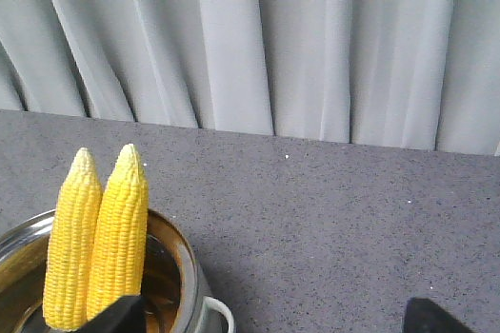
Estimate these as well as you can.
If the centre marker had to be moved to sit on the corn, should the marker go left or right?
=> left
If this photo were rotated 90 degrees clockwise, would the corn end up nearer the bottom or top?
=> top
